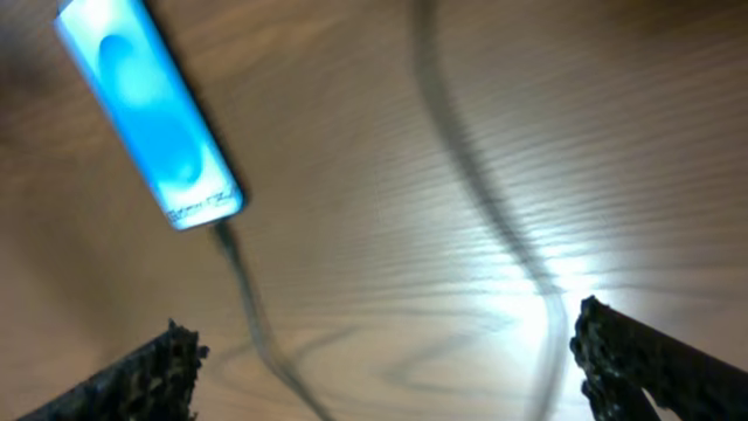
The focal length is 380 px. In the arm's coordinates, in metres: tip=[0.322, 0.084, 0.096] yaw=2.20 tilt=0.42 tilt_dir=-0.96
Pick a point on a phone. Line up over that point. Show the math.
Phone: pixel (108, 30)
Where the gripper would land: (463, 198)
Error right in the image ≈ -0.212 m
Error up in the image ≈ 0.075 m
Image right, in the arm's axes = (cos(yaw), sin(yaw)) = (cos(2.20), sin(2.20)) = (-0.589, 0.808)
Image up, in the arm's axes = (-sin(yaw), cos(yaw)) = (-0.808, -0.589)
Move = error right × image right + error up × image up = -0.212 × (-0.589, 0.808) + 0.075 × (-0.808, -0.589) = (0.064, -0.215) m
New position = tip + move = (0.322, 0.084) + (0.064, -0.215) = (0.386, -0.131) m
Length of the move = √(0.064² + (-0.215)²) = 0.224 m
Already lined up (within 0.02 m)? 0.224 ≥ 0.02, so no
